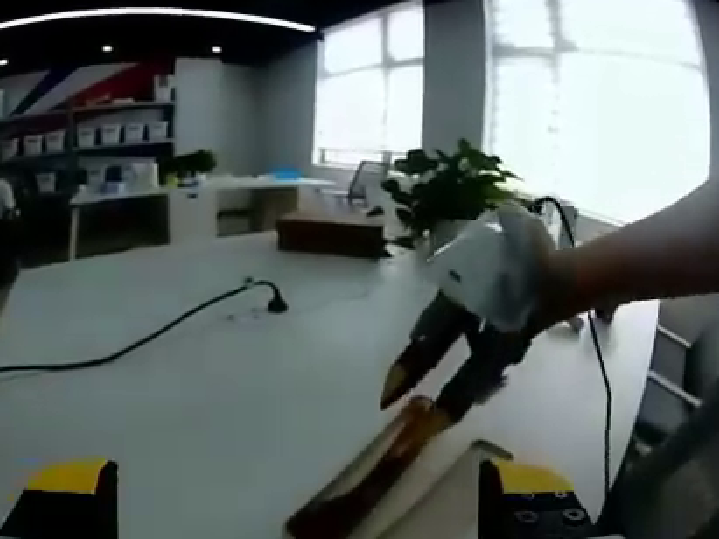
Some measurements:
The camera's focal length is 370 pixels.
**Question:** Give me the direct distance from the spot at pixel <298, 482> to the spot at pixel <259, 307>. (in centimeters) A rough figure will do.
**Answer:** 41 cm

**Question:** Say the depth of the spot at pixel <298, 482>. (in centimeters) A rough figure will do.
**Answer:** 30 cm

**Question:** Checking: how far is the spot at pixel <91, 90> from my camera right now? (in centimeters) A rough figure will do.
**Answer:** 392 cm

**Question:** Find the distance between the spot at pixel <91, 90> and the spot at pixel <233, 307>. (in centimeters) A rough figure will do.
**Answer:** 561 cm

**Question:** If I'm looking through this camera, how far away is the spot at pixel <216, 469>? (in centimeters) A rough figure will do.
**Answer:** 30 cm

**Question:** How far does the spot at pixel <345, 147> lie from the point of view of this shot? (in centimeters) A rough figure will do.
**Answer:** 403 cm

